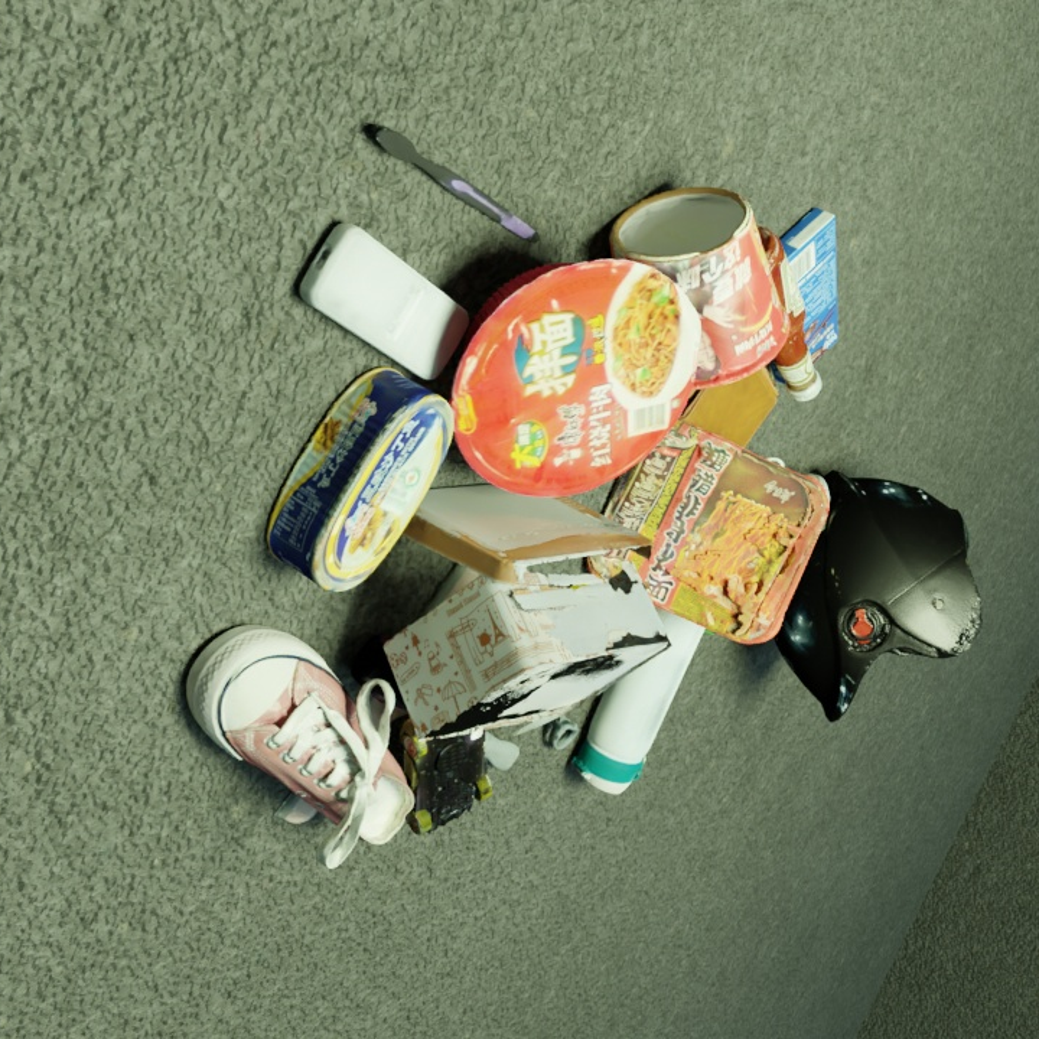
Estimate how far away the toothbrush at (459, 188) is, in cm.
85.9
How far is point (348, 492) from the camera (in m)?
0.847
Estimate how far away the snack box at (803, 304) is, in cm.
127.5
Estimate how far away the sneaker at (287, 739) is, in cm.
92.3
